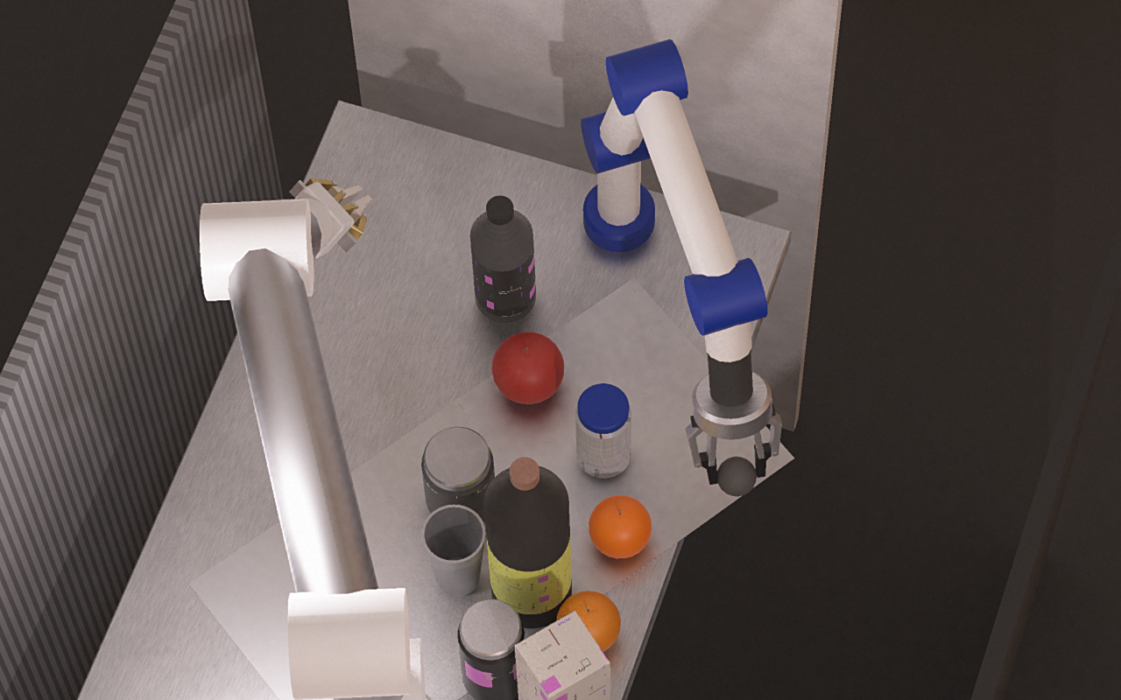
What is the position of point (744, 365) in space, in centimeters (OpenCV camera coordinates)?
(19.0, 1.6, 349.0)

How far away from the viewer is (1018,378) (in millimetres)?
4567

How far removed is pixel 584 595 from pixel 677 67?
591 mm

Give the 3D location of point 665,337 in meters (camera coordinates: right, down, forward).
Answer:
(0.119, -0.014, 3.839)

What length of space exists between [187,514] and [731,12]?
2.673ft

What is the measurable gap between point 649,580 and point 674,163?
1.701 feet

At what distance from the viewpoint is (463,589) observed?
3.678 m

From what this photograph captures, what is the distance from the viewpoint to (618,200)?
3816mm

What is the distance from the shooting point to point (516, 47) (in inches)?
153.88

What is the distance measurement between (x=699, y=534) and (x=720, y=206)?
575 mm

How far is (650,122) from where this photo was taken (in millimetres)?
3440

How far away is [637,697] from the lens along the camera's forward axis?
436.7 cm

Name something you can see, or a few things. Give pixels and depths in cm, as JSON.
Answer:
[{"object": "ball", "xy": [736, 476], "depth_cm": 361.2}, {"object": "jar", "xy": [457, 469], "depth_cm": 364.9}]

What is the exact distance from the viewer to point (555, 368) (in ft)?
12.321

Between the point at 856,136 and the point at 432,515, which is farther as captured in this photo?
the point at 856,136

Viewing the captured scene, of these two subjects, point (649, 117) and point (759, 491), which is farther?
point (759, 491)

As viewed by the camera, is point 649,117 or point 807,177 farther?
point 807,177

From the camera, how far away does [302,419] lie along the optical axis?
3.289m
